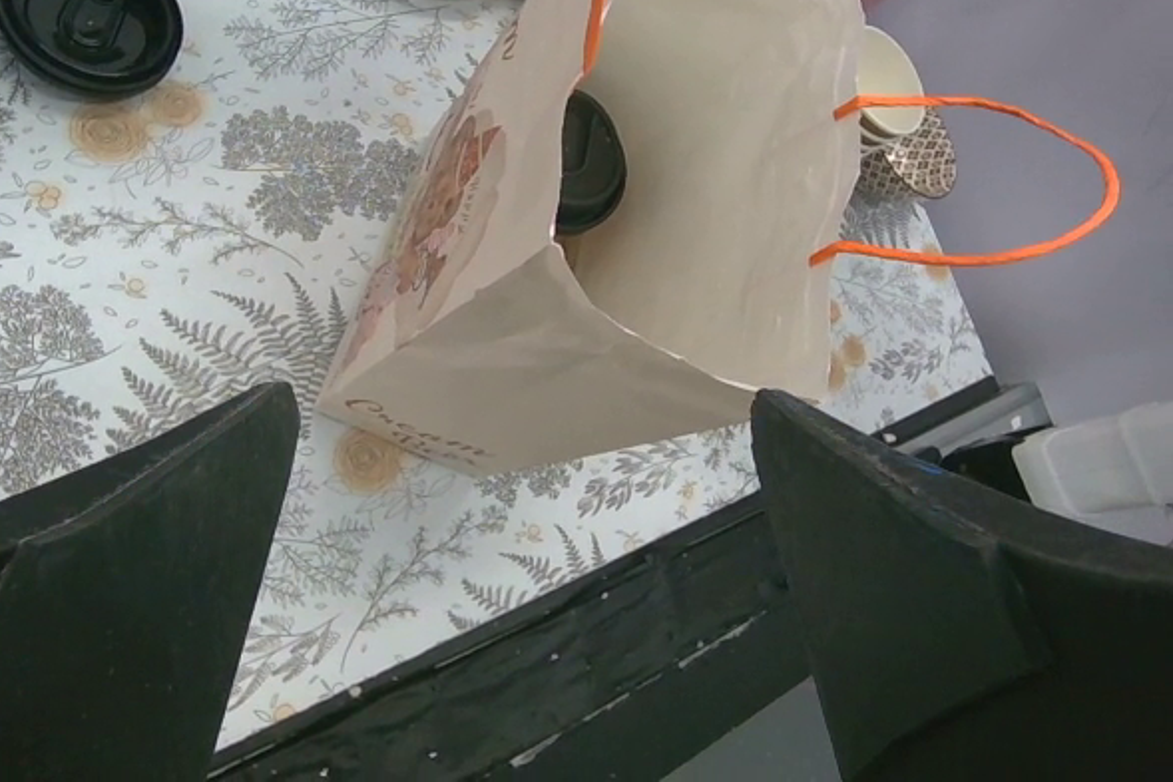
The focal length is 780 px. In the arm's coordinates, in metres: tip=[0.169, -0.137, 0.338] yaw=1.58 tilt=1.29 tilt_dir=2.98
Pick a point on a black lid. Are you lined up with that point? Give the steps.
Black lid: pixel (86, 10)
Spot straight below the gripper: (225, 532)
Gap right in the picture ≈ -0.116 m
Gap up in the picture ≈ 0.273 m
Picture right, in the arm's axes = (cos(yaw), sin(yaw)) = (cos(1.58), sin(1.58)) = (-0.009, 1.000)
Picture up, in the arm's axes = (-sin(yaw), cos(yaw)) = (-1.000, -0.009)
Move = gap right × picture right + gap up × picture up = -0.116 × (-0.009, 1.000) + 0.273 × (-1.000, -0.009) = (-0.272, -0.118) m
New position = tip + move = (0.169, -0.137) + (-0.272, -0.118) = (-0.103, -0.255) m
Length of the move = √((-0.272)² + (-0.118)²) = 0.296 m
Lined up (within 0.02 m)? 0.296 ≥ 0.02, so no
